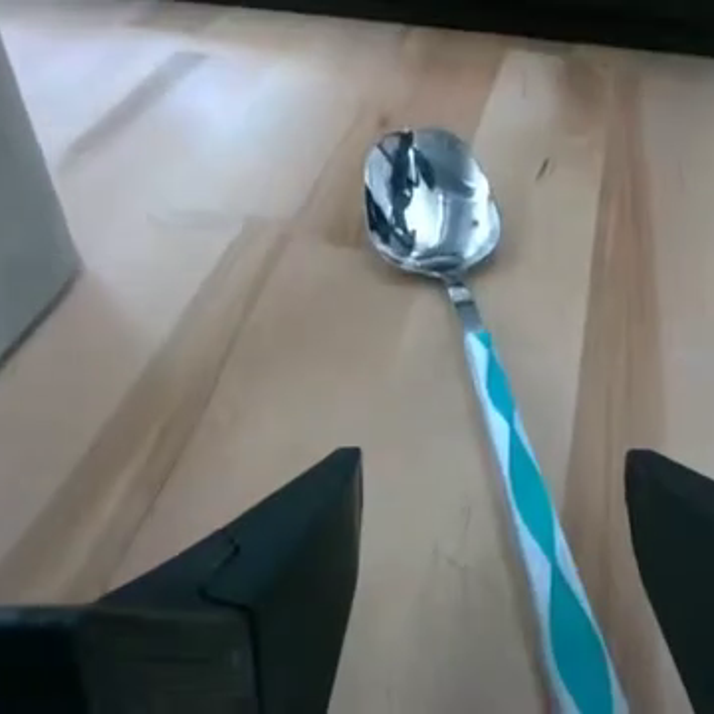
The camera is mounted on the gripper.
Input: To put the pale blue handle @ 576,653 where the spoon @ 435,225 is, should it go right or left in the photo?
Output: left
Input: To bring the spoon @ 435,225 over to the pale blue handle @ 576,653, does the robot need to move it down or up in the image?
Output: down
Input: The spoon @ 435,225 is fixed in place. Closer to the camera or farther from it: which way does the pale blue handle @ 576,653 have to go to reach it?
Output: farther
